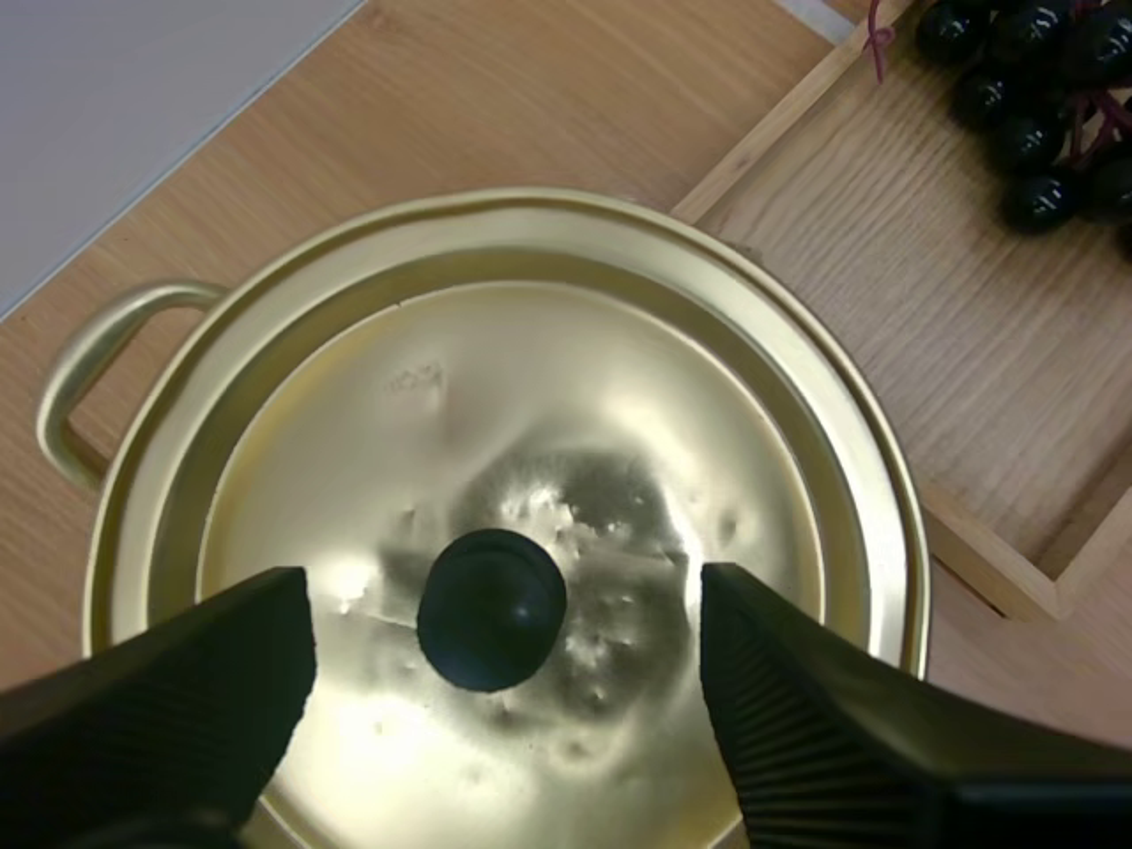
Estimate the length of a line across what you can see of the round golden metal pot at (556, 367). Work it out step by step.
Real span: about 16.5 cm
Edges: (98, 519), (918, 519)
Span in pixels = 918 - 98 = 820 px
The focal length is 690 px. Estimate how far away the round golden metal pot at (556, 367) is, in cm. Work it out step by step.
Distance from the camera = focal length * real span / span in pixels = 690 * 16.5 / 820 = 13.9 cm
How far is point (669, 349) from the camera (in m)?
0.148
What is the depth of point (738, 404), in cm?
14.5
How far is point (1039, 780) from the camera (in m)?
0.050
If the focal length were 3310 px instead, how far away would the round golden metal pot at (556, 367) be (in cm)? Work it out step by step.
Distance from the camera = focal length * real span / span in pixels = 3310 * 16.5 / 820 = 66.6 cm
